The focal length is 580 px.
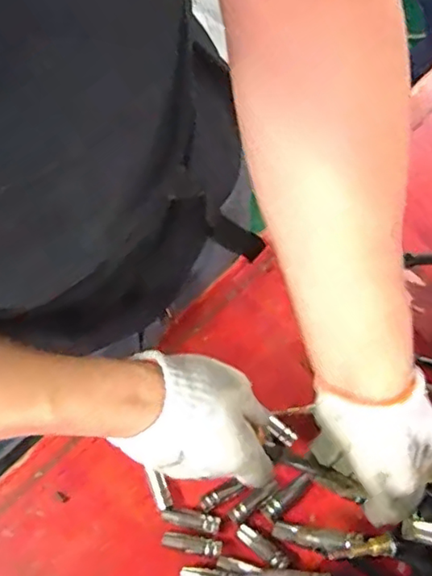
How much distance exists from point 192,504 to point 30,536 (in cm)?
14.7

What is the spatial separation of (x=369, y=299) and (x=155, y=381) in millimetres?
149

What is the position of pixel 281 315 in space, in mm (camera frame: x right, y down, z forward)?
(68, 31, 597)

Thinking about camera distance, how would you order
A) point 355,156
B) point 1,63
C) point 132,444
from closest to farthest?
point 1,63, point 355,156, point 132,444

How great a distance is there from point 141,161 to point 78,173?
0.037 m

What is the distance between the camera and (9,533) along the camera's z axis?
508 mm

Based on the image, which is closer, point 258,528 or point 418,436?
point 418,436

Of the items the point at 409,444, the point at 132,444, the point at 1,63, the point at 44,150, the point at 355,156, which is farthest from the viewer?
the point at 132,444

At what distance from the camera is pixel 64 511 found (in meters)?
0.515

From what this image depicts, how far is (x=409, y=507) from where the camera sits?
0.384 metres

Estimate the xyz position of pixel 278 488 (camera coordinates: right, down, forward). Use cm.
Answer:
(5.8, 18.5, 52.1)

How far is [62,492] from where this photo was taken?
51.8 cm

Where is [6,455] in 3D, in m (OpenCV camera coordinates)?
(-0.214, 0.173, 0.589)

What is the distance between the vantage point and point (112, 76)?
278 millimetres

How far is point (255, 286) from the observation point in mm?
587

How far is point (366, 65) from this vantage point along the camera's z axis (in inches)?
12.17

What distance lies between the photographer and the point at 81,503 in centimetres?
51.5

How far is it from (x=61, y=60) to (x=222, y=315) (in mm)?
363

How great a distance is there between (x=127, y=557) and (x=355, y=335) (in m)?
0.309

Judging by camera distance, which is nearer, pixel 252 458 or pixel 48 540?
pixel 252 458

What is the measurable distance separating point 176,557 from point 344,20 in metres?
0.430

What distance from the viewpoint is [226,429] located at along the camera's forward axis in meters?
0.401

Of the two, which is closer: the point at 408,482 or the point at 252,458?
the point at 408,482
